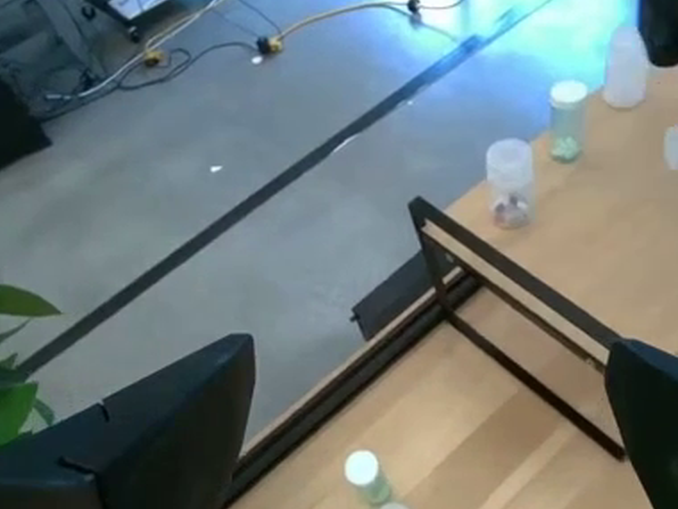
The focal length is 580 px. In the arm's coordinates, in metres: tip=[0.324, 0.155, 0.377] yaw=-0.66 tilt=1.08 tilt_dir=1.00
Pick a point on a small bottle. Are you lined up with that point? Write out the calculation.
Small bottle: at (571, 91)
Going straight down, the gripper lands: below the picture
Error right in the picture ≈ 0.107 m
Error up in the picture ≈ 0.321 m
Picture right, in the arm's axes = (cos(yaw), sin(yaw)) = (cos(-0.66), sin(-0.66)) = (0.790, -0.613)
Picture up, in the arm's axes = (-sin(yaw), cos(yaw)) = (0.613, 0.790)
Move = error right * picture right + error up * picture up = 0.107 * (0.790, -0.613) + 0.321 * (0.613, 0.790) = (0.281, 0.188) m
Goal = tip + move = (0.324, 0.155) + (0.281, 0.188) = (0.605, 0.343) m
Length of the move = sqrt(0.281^2 + 0.188^2) = 0.338 m
Lined up (within 0.02 m)? 0.338 >= 0.02, so no
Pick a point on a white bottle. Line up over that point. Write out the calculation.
White bottle: at (627, 66)
Going straight down, the gripper lands: below the picture
Error right in the picture ≈ 0.164 m
Error up in the picture ≈ 0.374 m
Picture right, in the arm's axes = (cos(yaw), sin(yaw)) = (cos(-0.66), sin(-0.66)) = (0.790, -0.613)
Picture up, in the arm's axes = (-sin(yaw), cos(yaw)) = (0.613, 0.790)
Move = error right * picture right + error up * picture up = 0.164 * (0.790, -0.613) + 0.374 * (0.613, 0.790) = (0.359, 0.195) m
Goal = tip + move = (0.324, 0.155) + (0.359, 0.195) = (0.683, 0.350) m
Length of the move = sqrt(0.359^2 + 0.195^2) = 0.409 m
Lined up to begin with (within 0.02 m)? 0.409 >= 0.02, so no
